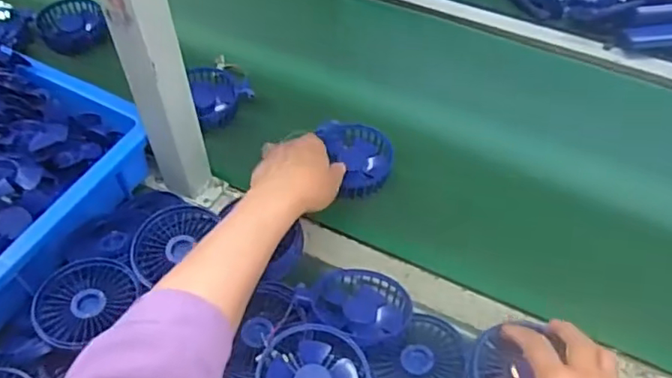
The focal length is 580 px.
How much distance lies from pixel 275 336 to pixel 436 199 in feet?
1.101

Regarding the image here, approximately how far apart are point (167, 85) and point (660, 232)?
1.894 feet

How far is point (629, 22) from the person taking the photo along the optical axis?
785 millimetres

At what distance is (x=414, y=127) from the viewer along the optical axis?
73.5cm

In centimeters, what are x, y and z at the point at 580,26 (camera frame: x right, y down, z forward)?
(32.5, -21.3, 81.0)

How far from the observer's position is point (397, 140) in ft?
2.399

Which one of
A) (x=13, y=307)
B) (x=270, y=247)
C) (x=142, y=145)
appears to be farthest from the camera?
(x=142, y=145)

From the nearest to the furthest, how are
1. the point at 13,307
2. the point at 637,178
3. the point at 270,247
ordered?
1. the point at 270,247
2. the point at 13,307
3. the point at 637,178

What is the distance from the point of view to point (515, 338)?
48.6 centimetres

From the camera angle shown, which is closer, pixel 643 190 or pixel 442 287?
pixel 442 287

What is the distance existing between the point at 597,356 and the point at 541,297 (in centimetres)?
28.8

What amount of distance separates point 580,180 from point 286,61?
387mm

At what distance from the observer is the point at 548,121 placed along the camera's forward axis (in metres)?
0.722

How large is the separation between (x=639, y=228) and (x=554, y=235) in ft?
0.306

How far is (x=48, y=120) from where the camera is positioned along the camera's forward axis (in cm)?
59.3

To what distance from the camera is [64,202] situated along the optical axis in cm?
52.0

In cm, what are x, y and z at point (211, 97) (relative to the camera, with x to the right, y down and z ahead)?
(-15.0, -10.8, 70.3)

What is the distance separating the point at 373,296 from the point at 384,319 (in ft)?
0.083

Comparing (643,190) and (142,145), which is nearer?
(142,145)

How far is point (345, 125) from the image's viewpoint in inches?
25.24

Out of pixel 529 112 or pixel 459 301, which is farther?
pixel 529 112

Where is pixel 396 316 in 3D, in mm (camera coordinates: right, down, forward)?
(54, 116, 518)

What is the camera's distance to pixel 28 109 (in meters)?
0.577
